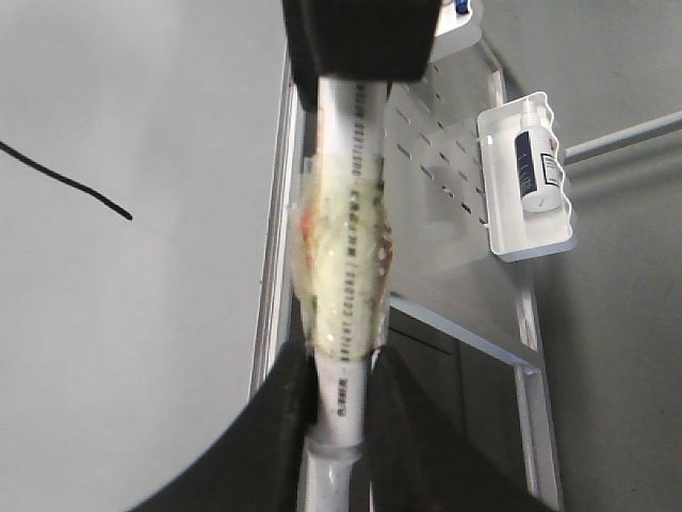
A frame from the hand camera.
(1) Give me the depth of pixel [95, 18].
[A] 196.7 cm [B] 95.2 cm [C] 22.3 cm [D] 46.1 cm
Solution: [C]
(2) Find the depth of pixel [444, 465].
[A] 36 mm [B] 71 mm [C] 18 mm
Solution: [B]
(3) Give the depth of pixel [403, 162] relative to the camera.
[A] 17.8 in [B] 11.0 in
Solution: [A]
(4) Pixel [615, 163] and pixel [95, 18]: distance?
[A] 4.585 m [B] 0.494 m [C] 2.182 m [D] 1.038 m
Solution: [D]
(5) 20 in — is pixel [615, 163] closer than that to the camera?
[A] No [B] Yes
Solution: [A]
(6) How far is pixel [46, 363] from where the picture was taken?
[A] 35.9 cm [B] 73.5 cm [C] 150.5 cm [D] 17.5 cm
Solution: [D]
